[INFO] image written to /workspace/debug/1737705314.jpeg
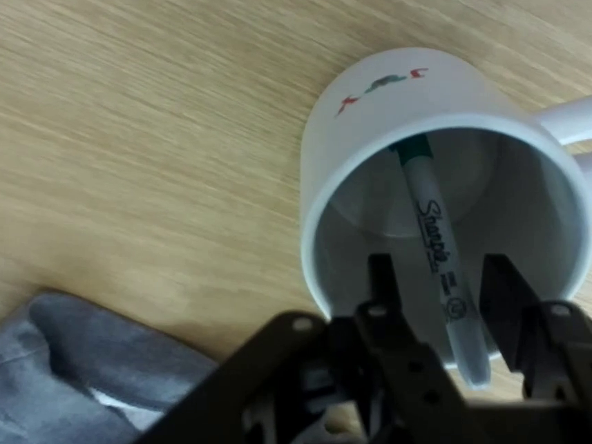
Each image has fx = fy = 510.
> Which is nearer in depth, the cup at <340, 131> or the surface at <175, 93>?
The cup at <340, 131>.
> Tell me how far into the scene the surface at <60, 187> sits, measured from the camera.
262 millimetres.
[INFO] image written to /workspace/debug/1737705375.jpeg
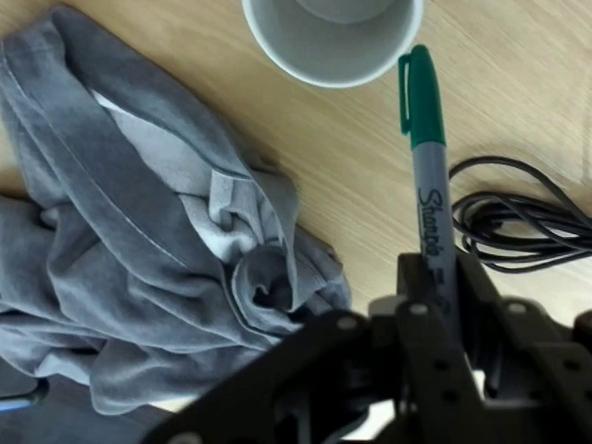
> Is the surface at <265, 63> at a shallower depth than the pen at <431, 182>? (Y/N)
N.
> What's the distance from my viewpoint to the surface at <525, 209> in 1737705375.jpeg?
415 millimetres.
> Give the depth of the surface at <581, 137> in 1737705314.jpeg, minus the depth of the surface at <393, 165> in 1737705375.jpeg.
-236 millimetres.
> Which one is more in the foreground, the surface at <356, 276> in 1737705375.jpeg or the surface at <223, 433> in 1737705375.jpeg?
The surface at <223, 433> in 1737705375.jpeg.
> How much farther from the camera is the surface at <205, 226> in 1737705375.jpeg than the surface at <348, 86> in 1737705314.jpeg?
244 millimetres.
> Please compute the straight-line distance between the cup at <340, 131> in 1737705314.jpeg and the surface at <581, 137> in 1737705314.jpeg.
103 millimetres.
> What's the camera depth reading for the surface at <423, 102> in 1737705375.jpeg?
178 millimetres.
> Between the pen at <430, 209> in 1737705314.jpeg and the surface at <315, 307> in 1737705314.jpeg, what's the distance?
122 millimetres.
